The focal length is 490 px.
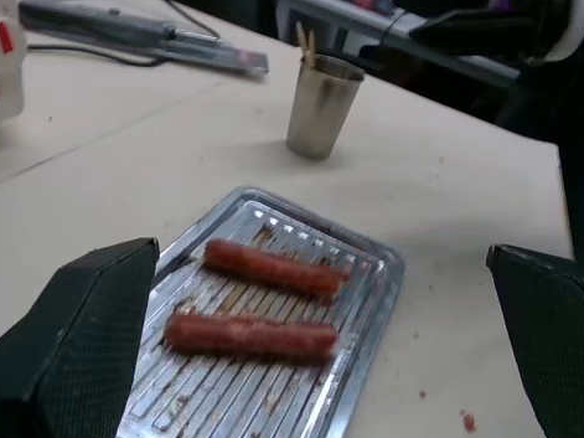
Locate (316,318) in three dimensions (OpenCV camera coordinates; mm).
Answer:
(14, 60, 296)

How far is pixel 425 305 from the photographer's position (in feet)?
1.110

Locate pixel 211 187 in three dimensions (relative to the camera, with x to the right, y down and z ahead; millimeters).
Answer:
(-64, -24, 390)

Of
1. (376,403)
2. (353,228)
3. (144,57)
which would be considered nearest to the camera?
(376,403)

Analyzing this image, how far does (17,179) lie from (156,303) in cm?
15.0

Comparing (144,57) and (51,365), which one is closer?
(51,365)

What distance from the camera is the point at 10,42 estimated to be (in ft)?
1.010

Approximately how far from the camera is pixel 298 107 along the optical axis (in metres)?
0.465

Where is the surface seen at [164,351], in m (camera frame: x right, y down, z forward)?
(-0.064, 0.067, 0.244)

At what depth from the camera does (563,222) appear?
0.515m

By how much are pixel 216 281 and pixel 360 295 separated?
0.310ft

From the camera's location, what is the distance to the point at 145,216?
0.338 meters

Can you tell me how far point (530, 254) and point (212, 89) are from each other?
51.3 centimetres

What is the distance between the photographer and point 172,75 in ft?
1.851

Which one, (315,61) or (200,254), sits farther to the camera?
(315,61)

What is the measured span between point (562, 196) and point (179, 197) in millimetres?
456

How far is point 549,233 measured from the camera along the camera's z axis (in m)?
0.486

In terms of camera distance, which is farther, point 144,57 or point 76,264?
point 144,57

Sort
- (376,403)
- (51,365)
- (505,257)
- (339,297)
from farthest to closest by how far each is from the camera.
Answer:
(339,297), (376,403), (505,257), (51,365)

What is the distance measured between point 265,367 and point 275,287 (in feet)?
0.216

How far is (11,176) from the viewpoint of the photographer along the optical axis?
336 millimetres

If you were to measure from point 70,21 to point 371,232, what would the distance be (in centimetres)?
45.0

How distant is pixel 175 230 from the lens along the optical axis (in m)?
0.335
